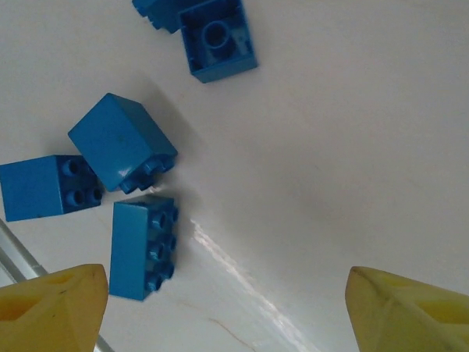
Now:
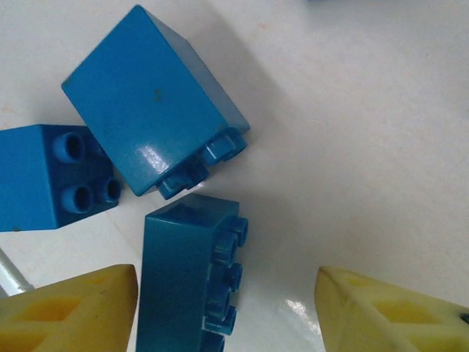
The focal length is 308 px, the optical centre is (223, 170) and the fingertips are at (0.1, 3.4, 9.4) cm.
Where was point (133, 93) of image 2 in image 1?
[106, 138]
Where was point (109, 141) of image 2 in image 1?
[94, 163]
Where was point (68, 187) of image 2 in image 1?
[70, 191]
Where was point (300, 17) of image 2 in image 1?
[201, 91]
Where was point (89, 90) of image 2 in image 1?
[83, 136]
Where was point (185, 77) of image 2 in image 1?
[133, 129]
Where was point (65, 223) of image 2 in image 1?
[68, 211]
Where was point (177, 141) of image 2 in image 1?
[129, 162]
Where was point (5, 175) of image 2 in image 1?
[34, 184]
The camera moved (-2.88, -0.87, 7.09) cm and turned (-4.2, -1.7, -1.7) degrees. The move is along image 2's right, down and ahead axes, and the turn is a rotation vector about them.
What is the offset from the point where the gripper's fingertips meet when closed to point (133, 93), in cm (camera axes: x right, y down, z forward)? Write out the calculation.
In image 1: (106, 138)
Lens distortion: small
Without the rotation = (106, 138) rotated by (4.2, 1.7, 1.7) degrees = (116, 112)
Disparity in y = 112 - 93 = 19 px
Pixels from centre = 112 - 170 = -58 px
Depth = (focal length × move down - pixels from centre × move ahead) / disparity = (308 × (-0.87) - (-58) × 7.09) / 19 = (-267.96 - (-411.22)) / 19 = 143.26 / 19 = 7.5 cm
Right of the camera = (x - centre x) × depth / focal length = (133 - 223) × 7.5 / 308 = -2.2 cm
Down from the camera = (y - centre y) × depth / focal length = (93 - 170) × 7.5 / 308 = -1.9 cm
From the fingertips = (right, down, depth) - fingertips = (-2.2, -1.9, 7.5) - (0.1, 3.4, 9.4) = (-2.3, -5.3, -1.9) cm
Between the fingers? no
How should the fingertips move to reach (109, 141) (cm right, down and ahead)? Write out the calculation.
In image 1: (94, 163)
Lens distortion: small
Without the rotation = (94, 163) rotated by (4.2, 1.7, 1.7) degrees = (105, 137)
Disparity in x = 105 - 109 = -4 px, too small to triangulate
Depth ≈ 8.2 cm
Right of the camera = (x - centre x) × depth / focal length = (109 - 223) × 8.2 / 308 = -3.0 cm
Down from the camera = (y - centre y) × depth / focal length = (141 - 170) × 8.2 / 308 = -0.8 cm
From the fingertips = (right, down, depth) - fingertips = (-3.0, -0.8, 8.2) - (0.1, 3.4, 9.4) = (-3.1, -4.2, -1.2) cm
Between the fingers? no
